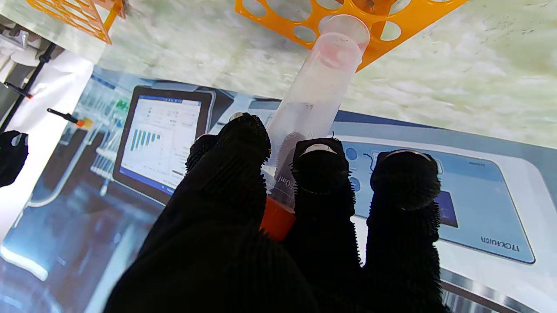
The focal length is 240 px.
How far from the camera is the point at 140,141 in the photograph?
83.3 centimetres

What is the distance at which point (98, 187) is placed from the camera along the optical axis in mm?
833

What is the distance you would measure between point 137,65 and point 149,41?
257 mm

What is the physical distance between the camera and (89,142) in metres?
0.910

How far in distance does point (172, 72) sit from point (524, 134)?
0.662 meters

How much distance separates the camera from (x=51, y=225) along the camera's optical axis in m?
0.848

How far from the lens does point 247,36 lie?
0.296 m

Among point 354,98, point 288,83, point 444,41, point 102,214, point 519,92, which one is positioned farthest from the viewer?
point 102,214

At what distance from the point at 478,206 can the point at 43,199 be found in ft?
4.389

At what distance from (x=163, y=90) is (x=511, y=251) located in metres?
1.028

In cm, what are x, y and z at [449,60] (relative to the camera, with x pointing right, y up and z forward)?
(15.8, 8.7, 21.4)

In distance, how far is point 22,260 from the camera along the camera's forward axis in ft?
2.766

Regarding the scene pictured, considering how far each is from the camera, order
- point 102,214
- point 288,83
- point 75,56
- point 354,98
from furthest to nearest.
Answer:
1. point 75,56
2. point 102,214
3. point 288,83
4. point 354,98

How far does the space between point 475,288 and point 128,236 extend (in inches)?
33.70

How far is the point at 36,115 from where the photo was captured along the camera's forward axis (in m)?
1.046

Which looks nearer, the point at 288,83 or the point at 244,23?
the point at 244,23

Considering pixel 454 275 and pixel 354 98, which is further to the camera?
pixel 454 275

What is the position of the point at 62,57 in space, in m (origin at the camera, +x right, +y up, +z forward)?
(-0.996, 0.458, 1.088)

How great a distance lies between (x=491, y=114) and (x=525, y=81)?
0.073 meters

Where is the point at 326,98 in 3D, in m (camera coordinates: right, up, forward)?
(0.029, 0.033, 0.135)

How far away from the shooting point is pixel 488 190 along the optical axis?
439mm

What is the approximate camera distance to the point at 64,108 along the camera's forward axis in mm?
991

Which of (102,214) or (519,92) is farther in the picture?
(102,214)
